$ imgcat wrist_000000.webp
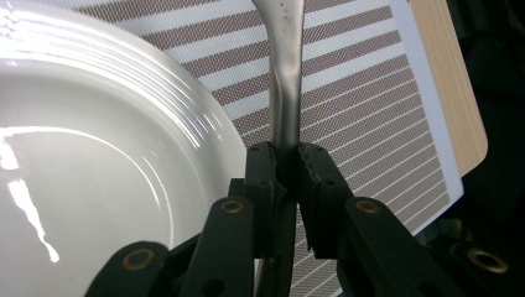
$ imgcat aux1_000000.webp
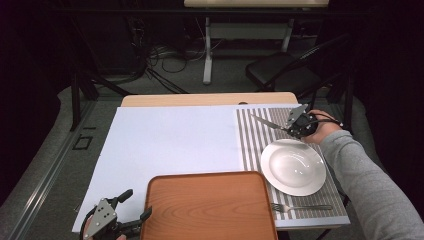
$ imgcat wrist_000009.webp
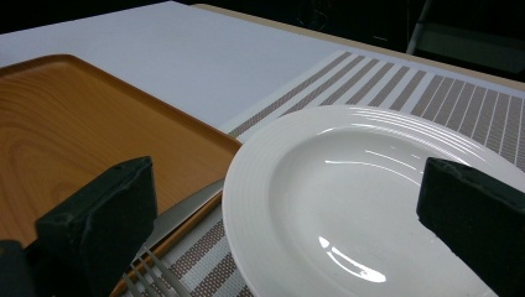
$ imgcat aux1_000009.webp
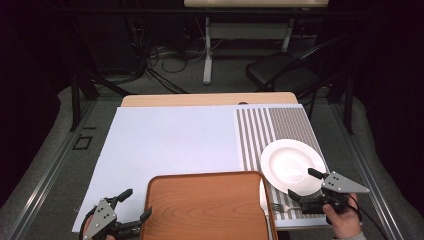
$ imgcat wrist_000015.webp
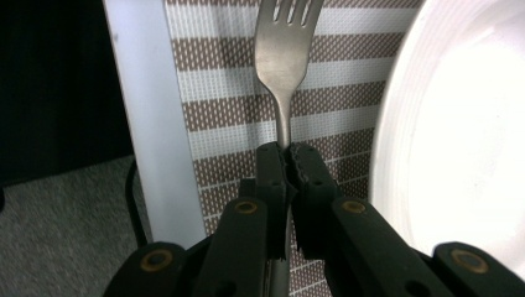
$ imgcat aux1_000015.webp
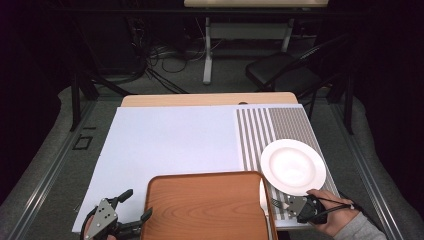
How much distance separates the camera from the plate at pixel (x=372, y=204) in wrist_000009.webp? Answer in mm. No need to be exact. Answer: 200 millimetres
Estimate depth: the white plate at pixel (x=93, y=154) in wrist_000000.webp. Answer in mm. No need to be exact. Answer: 142 millimetres
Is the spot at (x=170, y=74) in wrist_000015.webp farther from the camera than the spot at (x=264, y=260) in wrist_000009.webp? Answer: No
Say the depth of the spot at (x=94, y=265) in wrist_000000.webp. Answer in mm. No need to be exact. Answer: 141 millimetres
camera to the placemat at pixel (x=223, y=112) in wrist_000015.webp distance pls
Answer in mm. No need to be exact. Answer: 106 millimetres
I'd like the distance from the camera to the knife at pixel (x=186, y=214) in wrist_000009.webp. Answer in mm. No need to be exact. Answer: 190 millimetres
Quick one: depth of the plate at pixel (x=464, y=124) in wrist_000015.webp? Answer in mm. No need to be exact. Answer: 151 millimetres
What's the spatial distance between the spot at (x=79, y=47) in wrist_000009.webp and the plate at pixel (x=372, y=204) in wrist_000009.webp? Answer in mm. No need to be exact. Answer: 509 millimetres
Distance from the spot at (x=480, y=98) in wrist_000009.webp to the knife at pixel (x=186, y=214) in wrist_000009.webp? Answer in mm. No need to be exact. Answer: 374 millimetres
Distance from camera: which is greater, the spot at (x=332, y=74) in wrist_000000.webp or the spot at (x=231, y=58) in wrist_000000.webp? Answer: The spot at (x=332, y=74) in wrist_000000.webp
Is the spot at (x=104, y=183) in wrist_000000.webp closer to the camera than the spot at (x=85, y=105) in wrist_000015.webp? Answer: Yes
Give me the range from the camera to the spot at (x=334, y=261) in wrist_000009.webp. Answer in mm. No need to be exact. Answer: 167 millimetres
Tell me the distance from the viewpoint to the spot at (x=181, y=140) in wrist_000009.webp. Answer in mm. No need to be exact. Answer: 260 millimetres
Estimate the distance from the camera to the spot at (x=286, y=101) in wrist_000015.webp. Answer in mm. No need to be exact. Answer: 87 millimetres
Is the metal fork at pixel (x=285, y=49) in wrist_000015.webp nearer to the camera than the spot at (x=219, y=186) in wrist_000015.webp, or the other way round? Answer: The metal fork at pixel (x=285, y=49) in wrist_000015.webp
